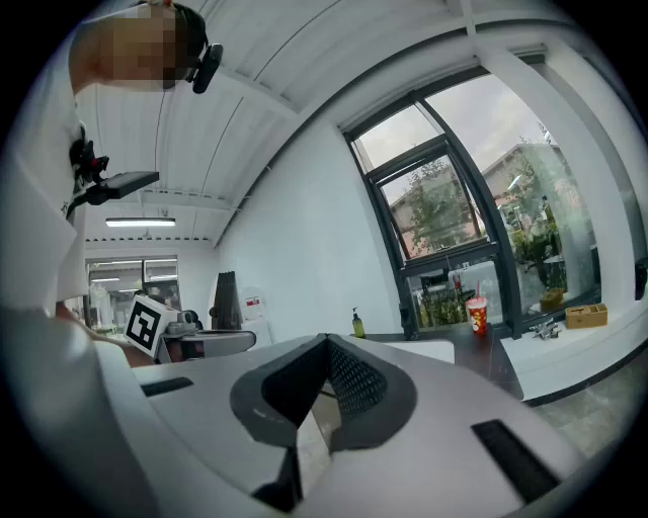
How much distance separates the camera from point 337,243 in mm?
1111

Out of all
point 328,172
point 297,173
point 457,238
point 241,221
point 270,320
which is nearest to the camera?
point 457,238

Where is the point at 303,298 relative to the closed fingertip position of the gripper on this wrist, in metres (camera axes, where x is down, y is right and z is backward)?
(0.307, -0.221, -1.259)

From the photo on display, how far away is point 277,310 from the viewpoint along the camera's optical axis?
163.9 centimetres

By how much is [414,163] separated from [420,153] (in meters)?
0.094

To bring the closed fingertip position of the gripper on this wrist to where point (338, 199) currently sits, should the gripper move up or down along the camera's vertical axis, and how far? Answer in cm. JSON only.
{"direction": "up", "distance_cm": 50.2}

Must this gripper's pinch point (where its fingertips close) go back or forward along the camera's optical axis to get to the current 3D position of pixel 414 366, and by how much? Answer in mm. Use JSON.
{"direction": "back", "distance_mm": 43}

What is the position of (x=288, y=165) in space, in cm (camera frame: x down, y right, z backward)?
(-102.8, -43.6, -148.0)

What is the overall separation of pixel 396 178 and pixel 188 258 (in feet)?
13.461

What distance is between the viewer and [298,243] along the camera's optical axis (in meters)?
1.380

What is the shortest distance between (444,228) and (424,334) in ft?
2.546

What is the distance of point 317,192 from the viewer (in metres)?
1.222

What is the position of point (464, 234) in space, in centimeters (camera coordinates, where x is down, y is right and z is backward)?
(-18.2, 96.5, -86.6)

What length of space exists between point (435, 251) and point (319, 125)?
1.509 metres

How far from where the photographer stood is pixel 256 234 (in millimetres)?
1904

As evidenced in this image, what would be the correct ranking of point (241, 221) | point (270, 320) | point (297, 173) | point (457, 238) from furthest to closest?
point (241, 221) → point (270, 320) → point (297, 173) → point (457, 238)

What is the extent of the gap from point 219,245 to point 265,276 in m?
2.387

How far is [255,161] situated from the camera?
159.9 centimetres

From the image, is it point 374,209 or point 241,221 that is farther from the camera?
point 241,221

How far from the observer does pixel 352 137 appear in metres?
1.329

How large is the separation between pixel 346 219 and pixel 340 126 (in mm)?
1022

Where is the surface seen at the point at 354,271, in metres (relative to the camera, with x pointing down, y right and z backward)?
(0.081, 0.183, -1.031)

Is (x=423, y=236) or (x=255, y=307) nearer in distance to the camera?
(x=423, y=236)

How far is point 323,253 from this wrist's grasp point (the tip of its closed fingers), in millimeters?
1096

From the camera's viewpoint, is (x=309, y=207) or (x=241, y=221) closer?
(x=309, y=207)

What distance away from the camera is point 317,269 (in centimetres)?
124.1

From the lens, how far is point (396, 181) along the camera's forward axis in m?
1.147
